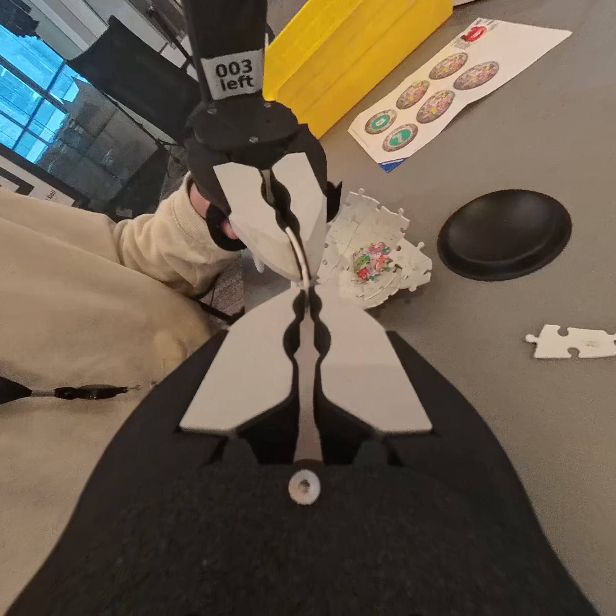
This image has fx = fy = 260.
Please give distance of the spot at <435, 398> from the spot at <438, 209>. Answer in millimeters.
255

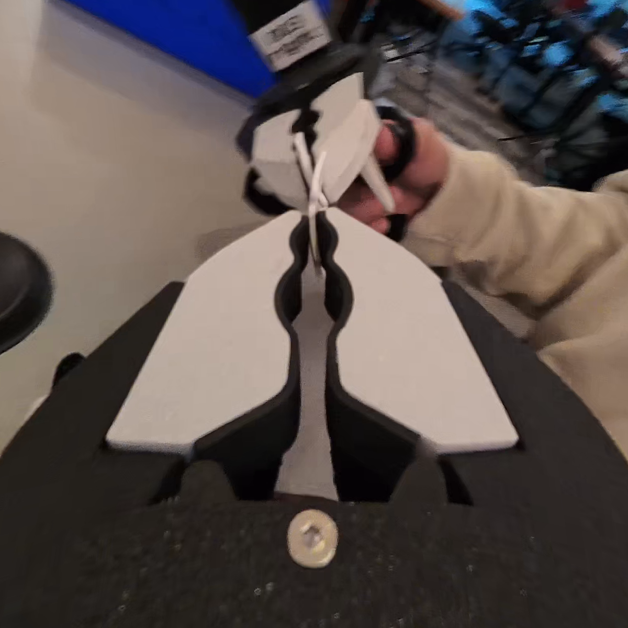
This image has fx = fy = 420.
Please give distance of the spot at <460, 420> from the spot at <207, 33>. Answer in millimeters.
486

